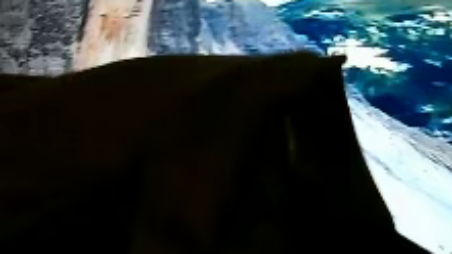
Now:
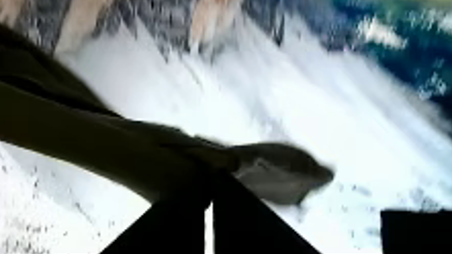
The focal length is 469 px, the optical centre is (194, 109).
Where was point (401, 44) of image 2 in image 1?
[398, 68]
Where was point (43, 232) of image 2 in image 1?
out of view
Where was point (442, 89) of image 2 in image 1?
out of view
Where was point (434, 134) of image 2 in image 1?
out of view
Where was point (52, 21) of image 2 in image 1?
out of view
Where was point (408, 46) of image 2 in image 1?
[408, 70]
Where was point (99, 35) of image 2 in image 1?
out of view
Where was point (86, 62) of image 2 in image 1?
out of view
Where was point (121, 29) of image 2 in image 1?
out of view
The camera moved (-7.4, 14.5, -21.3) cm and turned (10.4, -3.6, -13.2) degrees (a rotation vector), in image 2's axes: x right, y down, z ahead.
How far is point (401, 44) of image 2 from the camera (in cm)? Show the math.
Same point in image 1: (398, 68)
Lens distortion: small
Without the rotation = (398, 68) rotated by (-10.4, 3.6, 13.2) degrees = (430, 206)
Parallax in y = 206 − 44 = 162 px
Pixels from centre = 206 − 109 = 97 px
Depth = (focal length × move down − pixels from centre × move ahead) / parallax = (469 × 14.5 − 97 × (-21.3)) / 162 = (6800.5 − (-2066.1)) / 162 = 8866.6 / 162 = 54.7 cm
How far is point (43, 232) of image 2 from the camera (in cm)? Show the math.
Same point in image 1: out of view, so can't triangulate
Depth ≈ 54.6 cm
